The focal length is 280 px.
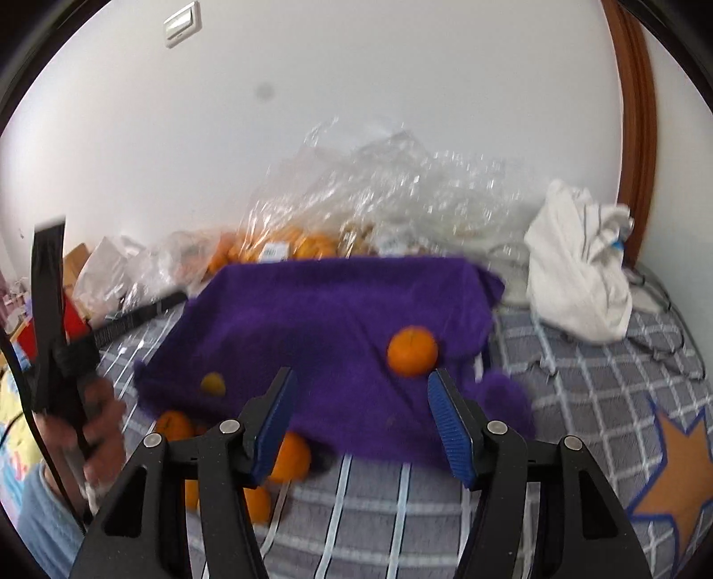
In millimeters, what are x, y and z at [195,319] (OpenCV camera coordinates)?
(-206, 20, 295)

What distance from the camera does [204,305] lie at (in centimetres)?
31.3

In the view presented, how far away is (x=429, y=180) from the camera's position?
0.346 m

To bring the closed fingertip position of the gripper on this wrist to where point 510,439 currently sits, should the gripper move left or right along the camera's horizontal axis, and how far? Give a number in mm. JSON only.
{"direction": "right", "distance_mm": 41}

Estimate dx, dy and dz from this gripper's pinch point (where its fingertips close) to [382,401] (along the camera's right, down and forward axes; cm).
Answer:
(1.5, 4.1, 7.9)

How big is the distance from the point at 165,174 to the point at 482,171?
61.0 cm

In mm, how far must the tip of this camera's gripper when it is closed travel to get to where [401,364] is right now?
88

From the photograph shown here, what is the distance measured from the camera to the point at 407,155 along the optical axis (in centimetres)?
36.0

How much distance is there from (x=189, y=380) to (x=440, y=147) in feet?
1.517

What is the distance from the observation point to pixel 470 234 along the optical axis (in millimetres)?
356

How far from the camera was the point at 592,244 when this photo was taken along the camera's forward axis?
0.205 meters

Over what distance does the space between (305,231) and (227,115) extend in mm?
271

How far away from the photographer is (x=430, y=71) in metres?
0.290

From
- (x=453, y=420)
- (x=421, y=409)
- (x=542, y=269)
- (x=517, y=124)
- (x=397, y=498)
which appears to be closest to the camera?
(x=453, y=420)

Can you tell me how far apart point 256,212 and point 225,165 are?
0.430 feet

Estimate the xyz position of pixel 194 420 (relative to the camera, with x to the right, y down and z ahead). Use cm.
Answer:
(-15.0, 10.4, 19.6)

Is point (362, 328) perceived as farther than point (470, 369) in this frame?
Yes

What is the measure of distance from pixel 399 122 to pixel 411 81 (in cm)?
7.2

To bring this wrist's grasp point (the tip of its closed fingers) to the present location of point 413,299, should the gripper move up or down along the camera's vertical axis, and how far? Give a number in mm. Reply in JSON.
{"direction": "up", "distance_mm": 42}

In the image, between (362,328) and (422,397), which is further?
(362,328)

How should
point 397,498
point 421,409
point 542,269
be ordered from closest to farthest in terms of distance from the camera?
point 397,498, point 421,409, point 542,269

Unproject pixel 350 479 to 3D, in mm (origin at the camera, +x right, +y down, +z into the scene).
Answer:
(-8, 124, 166)

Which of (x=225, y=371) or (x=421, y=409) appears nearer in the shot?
(x=421, y=409)

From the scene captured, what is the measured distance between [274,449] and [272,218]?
40.1 centimetres

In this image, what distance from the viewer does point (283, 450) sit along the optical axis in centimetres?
15.8

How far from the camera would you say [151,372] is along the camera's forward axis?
0.219 m

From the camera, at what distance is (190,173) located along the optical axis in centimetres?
43.1
